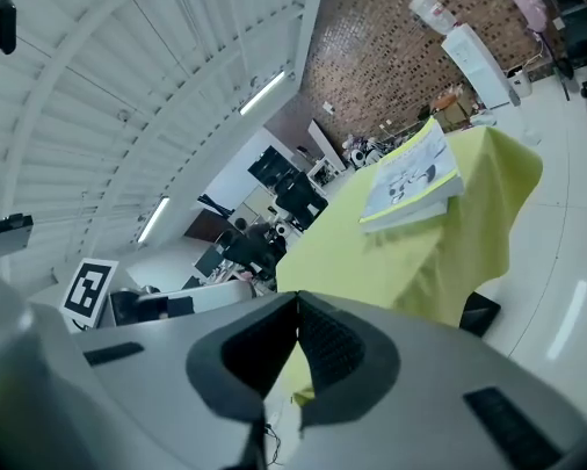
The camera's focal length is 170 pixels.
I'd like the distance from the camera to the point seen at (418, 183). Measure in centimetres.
25 cm

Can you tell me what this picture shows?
A tilted view from a gripper's camera shows a room with a brick wall, a white curved ceiling and a table with a yellow-green cloth holding what look like books or booklets.

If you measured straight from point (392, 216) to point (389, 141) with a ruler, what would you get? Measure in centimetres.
354 cm

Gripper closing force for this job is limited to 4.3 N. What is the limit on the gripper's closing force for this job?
4.3 N

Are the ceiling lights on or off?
They are on.

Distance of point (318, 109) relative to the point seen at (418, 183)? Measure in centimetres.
457 cm

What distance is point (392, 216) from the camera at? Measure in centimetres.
29 cm

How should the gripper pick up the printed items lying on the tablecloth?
Grip them gently by an edge and keep them level so the pages don't bend or slide apart.

